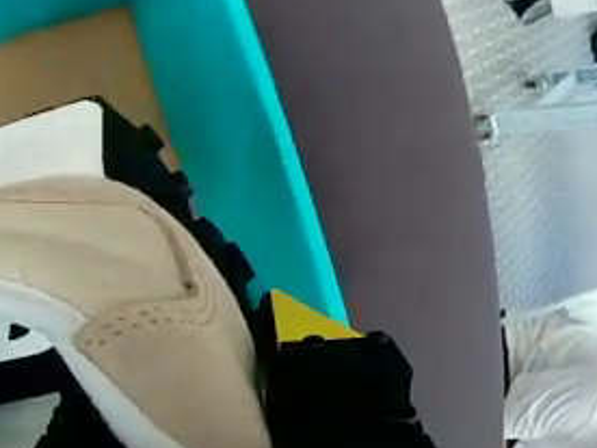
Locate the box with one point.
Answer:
[206, 89]

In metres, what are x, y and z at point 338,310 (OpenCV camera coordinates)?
(0.019, 0.042, 0.216)

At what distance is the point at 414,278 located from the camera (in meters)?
0.446

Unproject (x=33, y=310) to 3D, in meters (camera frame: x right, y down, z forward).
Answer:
(-0.041, 0.016, 0.063)

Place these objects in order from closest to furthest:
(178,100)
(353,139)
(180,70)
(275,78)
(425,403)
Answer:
(180,70)
(178,100)
(275,78)
(353,139)
(425,403)

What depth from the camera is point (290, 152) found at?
18.5 cm

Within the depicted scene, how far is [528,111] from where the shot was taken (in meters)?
1.393

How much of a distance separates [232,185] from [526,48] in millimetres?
2110

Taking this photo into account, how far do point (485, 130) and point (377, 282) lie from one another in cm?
139.1

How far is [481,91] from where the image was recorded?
5.495ft

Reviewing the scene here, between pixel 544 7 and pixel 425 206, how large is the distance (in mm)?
2143

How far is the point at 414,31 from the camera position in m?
0.409

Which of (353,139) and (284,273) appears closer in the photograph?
(284,273)

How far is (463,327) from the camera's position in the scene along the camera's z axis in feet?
1.679

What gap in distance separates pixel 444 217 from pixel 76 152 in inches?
16.21

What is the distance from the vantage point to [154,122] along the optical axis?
282mm

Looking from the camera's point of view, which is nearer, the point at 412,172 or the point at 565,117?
the point at 412,172

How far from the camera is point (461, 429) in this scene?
0.561m
